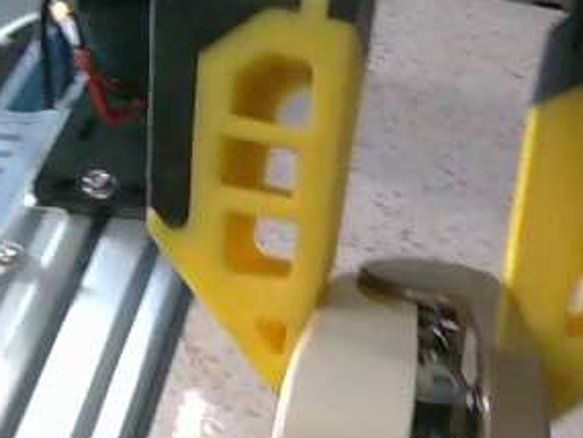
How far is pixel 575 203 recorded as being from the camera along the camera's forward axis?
0.107m

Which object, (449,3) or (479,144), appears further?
(449,3)

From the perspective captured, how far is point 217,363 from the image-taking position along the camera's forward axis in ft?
1.119

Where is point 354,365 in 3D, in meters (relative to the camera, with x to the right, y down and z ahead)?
(0.008, 0.019, 0.103)

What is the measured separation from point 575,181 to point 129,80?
1.100 ft

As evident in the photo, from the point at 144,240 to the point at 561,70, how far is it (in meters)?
0.282

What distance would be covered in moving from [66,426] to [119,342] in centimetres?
3.9

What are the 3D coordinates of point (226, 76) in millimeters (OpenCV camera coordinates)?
(-8, -19, 108)

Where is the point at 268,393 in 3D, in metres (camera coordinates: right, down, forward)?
(-0.008, 0.069, 0.329)

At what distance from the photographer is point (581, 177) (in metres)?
0.106

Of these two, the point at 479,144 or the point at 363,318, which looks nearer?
the point at 363,318

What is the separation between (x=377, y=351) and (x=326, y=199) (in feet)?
0.073

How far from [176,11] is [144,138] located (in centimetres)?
31.4

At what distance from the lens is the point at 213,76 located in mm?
108

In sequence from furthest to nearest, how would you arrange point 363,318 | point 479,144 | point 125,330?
point 479,144, point 125,330, point 363,318

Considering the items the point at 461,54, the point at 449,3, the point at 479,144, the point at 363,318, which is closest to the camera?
the point at 363,318

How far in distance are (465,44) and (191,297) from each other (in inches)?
8.14

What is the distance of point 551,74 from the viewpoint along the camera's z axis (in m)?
0.136

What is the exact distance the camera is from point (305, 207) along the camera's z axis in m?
0.114

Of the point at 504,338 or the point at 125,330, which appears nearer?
the point at 504,338

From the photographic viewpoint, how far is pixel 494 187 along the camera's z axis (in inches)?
14.78

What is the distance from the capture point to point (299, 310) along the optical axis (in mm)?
120

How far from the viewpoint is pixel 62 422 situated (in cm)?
33.7
